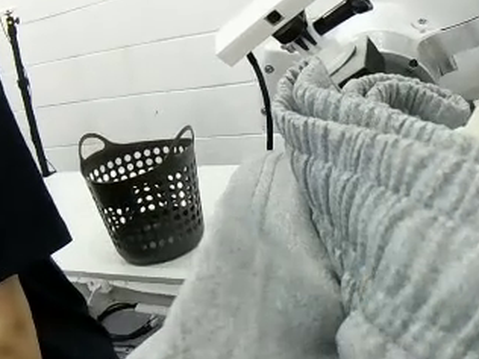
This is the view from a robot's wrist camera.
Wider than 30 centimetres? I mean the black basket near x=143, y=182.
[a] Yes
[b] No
[b] No
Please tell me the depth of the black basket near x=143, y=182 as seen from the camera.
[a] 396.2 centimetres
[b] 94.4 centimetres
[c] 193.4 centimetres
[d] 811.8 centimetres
[b] 94.4 centimetres
